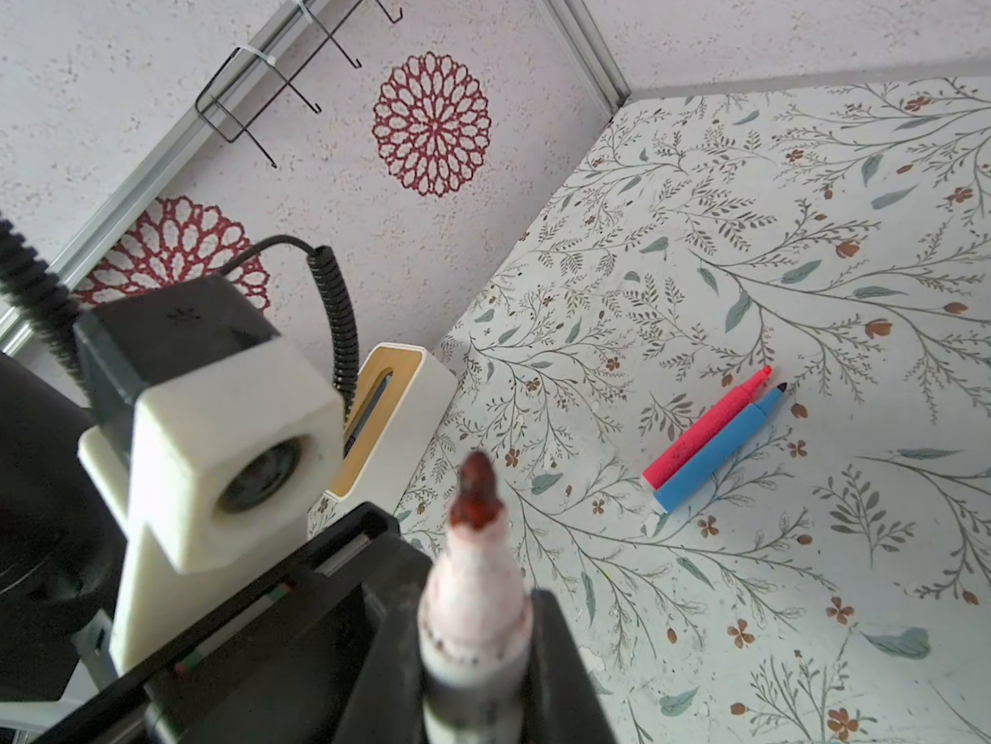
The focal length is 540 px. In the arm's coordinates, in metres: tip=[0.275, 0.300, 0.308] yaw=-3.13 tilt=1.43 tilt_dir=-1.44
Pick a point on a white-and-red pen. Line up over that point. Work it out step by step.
White-and-red pen: pixel (472, 597)
Spot straight below the gripper: below the image
Gap right in the image ~ 0.021 m
Gap up in the image ~ -0.012 m (as if seen from straight overhead; perspective puts the point's pixel above the landing spot)
Image right, in the arm's axes = (cos(yaw), sin(yaw)) = (cos(-3.13), sin(-3.13)) = (-1.000, -0.012)
Image up, in the arm's axes = (-sin(yaw), cos(yaw)) = (0.012, -1.000)
Move = gap right * image right + gap up * image up = 0.021 * (-1.000, -0.012) + (-0.012) * (0.012, -1.000) = (-0.021, 0.012) m
Target = tip + move = (0.275, 0.300) + (-0.021, 0.012) = (0.254, 0.312) m
Length of the move = sqrt((-0.021)**2 + 0.012**2) = 0.024 m
Lined up to begin with (within 0.02 m)? 0.024 >= 0.02, so no
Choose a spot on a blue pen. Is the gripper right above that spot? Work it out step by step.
Blue pen: pixel (718, 453)
Spot straight below the gripper: below the image
Gap right in the image ~ 0.006 m
Gap up in the image ~ 0.201 m
Image right, in the arm's axes = (cos(yaw), sin(yaw)) = (cos(-3.13), sin(-3.13)) = (-1.000, -0.012)
Image up, in the arm's axes = (-sin(yaw), cos(yaw)) = (0.012, -1.000)
Move = gap right * image right + gap up * image up = 0.006 * (-1.000, -0.012) + 0.201 * (0.012, -1.000) = (-0.004, -0.201) m
Target = tip + move = (0.275, 0.300) + (-0.004, -0.201) = (0.271, 0.099) m
Length of the move = sqrt((-0.004)**2 + (-0.201)**2) = 0.201 m
Lined up (within 0.02 m)? 0.201 >= 0.02, so no
